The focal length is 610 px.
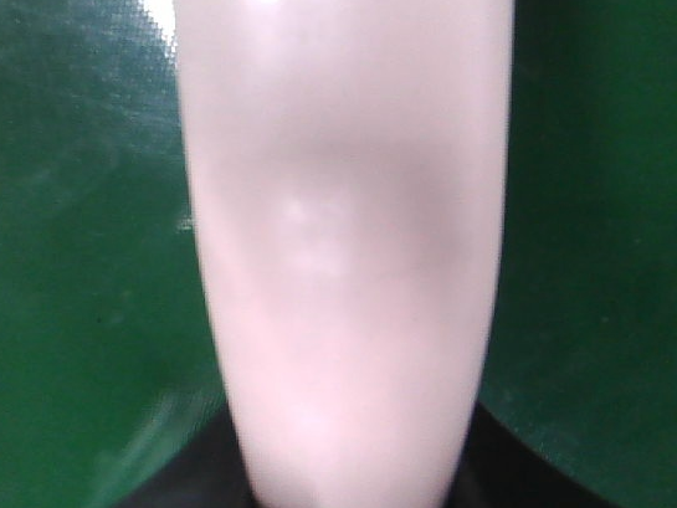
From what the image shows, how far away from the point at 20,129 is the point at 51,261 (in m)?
0.03

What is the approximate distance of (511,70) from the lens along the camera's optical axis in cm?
13.0

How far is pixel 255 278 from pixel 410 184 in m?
0.02

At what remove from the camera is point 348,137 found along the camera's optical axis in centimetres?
6.9

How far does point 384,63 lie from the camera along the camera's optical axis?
2.63 inches

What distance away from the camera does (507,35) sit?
7.8cm

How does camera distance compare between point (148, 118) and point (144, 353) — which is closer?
point (148, 118)

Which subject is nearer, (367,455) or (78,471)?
(367,455)

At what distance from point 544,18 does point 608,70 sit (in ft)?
0.06

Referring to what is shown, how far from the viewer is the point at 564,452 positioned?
15.7cm

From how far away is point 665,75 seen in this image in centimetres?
12.8

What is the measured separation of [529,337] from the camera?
0.15 meters

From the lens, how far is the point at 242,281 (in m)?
0.08

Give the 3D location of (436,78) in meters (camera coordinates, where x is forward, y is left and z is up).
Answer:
(0.069, -0.011, 0.020)

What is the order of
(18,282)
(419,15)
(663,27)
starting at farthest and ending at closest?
(18,282) → (663,27) → (419,15)

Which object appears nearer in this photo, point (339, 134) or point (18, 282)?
point (339, 134)

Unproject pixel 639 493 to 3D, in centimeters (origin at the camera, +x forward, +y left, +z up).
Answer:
(15.8, -7.6, -6.1)

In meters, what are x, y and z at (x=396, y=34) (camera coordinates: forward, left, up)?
(0.066, -0.006, 0.024)

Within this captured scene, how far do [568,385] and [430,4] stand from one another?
113 millimetres

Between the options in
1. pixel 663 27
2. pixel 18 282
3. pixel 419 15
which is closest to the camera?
pixel 419 15

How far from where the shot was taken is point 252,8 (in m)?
0.07

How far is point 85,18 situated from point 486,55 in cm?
9.9

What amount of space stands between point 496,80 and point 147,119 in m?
0.09
